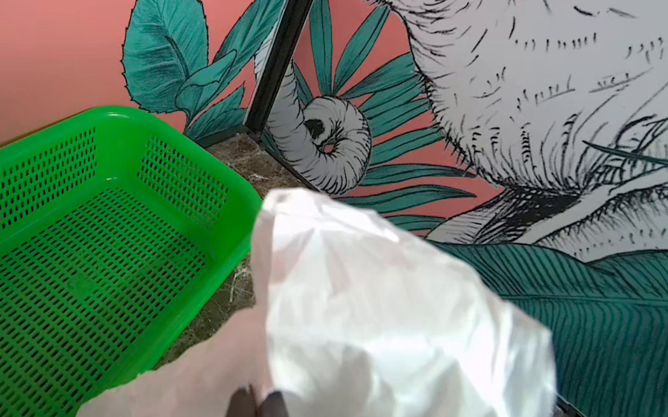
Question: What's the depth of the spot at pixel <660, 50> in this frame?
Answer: Depth: 53.0 centimetres.

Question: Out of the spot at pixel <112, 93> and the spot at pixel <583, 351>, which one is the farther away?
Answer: The spot at pixel <583, 351> is further away.

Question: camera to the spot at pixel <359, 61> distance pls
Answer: The depth is 70.9 centimetres.

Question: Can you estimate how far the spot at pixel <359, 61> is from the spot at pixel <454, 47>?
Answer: Straight line: 14.8 centimetres.

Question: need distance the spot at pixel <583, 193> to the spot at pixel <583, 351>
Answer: About 21.9 centimetres apart.

